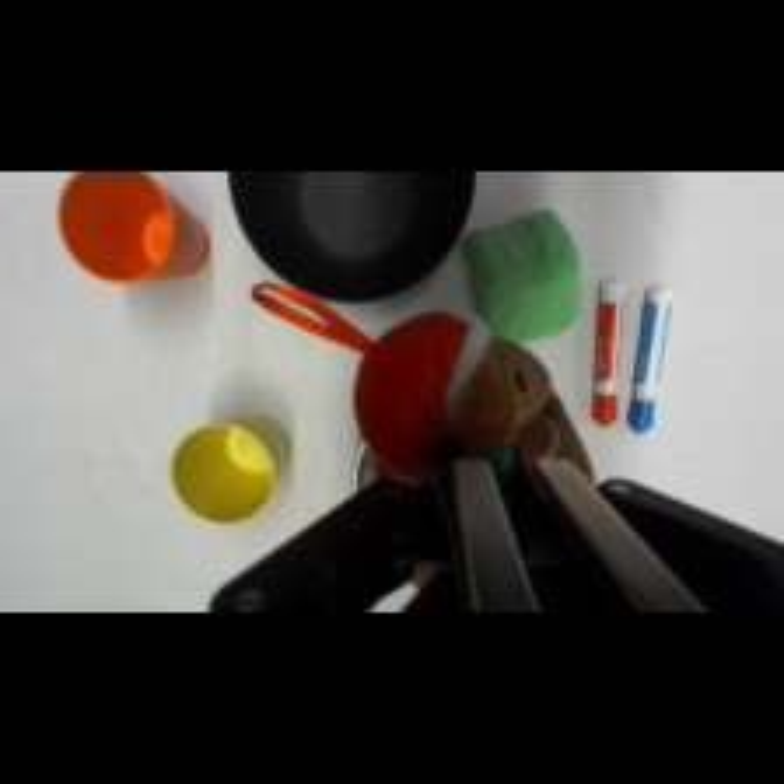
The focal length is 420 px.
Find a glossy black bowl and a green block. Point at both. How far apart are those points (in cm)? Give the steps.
Glossy black bowl: at (334, 236), depth ≈ 36.2 cm
Green block: at (526, 274), depth ≈ 32.4 cm
Gap across the image ≈ 15.9 cm
Depth gap = 36.2 - 32.4 = 3.8 cm
Distance = √(gap across the image² + depth gap²) = √(15.9² + 3.8²) = 16.3 cm
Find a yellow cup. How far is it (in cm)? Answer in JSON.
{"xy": [229, 470], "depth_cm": 38.9}
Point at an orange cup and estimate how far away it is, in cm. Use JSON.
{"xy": [120, 225], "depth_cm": 33.4}
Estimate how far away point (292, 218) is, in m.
0.351
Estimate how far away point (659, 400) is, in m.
0.388
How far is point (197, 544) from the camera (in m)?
0.415
